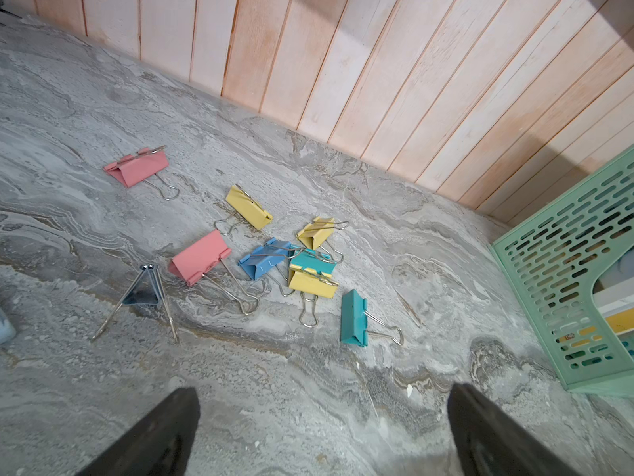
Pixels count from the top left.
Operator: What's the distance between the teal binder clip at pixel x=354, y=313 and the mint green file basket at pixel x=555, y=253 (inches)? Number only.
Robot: 15.4
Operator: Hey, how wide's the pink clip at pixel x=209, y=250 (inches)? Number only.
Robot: 1.0
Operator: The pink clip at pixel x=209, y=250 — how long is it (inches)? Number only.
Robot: 2.0
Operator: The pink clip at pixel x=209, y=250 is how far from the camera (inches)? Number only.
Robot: 9.5
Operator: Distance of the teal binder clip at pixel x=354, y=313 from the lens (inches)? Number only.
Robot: 10.7
